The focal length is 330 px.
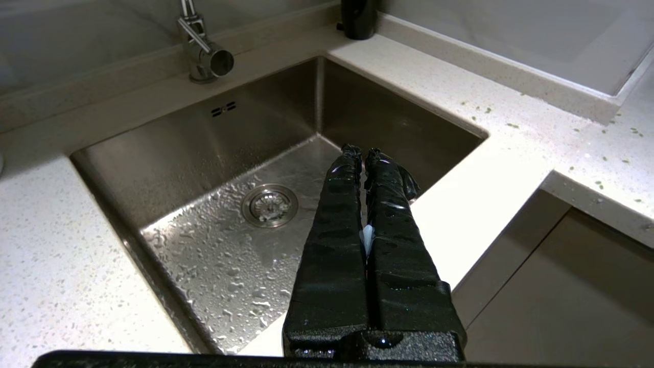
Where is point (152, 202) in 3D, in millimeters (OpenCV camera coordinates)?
(-314, 26, 589)

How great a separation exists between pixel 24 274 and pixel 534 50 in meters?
0.774

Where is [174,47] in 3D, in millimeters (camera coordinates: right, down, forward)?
(-274, -246, 588)

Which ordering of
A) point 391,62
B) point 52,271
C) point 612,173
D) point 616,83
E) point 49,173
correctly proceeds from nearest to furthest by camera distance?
point 52,271
point 49,173
point 612,173
point 616,83
point 391,62

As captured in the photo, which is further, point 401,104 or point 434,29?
point 434,29

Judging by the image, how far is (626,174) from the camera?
1.540 ft

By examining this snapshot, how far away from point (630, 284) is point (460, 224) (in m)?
0.310

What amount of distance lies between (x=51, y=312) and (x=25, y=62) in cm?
38.0

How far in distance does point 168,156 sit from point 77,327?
335 mm

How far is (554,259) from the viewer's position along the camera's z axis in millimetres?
557

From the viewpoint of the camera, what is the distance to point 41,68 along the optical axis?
0.486 m

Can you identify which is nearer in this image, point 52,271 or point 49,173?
point 52,271

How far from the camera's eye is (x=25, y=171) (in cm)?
43.2

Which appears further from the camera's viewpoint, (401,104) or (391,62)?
(391,62)

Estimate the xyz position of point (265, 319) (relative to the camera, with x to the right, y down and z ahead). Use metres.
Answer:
(-0.098, 0.201, 0.508)

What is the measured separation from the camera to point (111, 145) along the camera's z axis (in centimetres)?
49.9

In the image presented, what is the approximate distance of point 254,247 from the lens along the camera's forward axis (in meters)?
0.599

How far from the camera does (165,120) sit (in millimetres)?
539

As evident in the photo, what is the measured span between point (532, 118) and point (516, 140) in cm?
8.3

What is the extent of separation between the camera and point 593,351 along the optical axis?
59.0 cm

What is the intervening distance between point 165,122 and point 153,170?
3.40 inches

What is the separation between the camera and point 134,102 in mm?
549

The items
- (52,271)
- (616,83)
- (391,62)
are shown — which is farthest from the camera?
(391,62)
